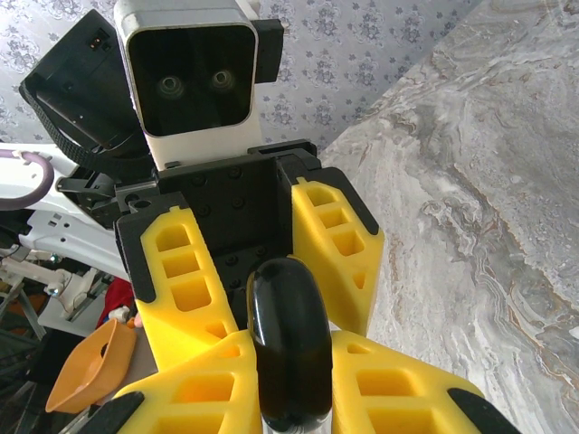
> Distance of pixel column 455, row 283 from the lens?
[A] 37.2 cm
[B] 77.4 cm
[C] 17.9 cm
[A] 37.2 cm
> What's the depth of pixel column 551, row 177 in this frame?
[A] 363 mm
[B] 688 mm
[A] 363 mm
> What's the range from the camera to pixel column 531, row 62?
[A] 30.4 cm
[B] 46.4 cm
[B] 46.4 cm
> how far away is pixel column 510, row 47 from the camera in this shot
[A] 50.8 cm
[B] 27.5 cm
[A] 50.8 cm
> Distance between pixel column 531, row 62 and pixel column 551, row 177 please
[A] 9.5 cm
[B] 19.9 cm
[B] 19.9 cm
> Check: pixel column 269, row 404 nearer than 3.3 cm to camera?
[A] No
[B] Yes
[A] No
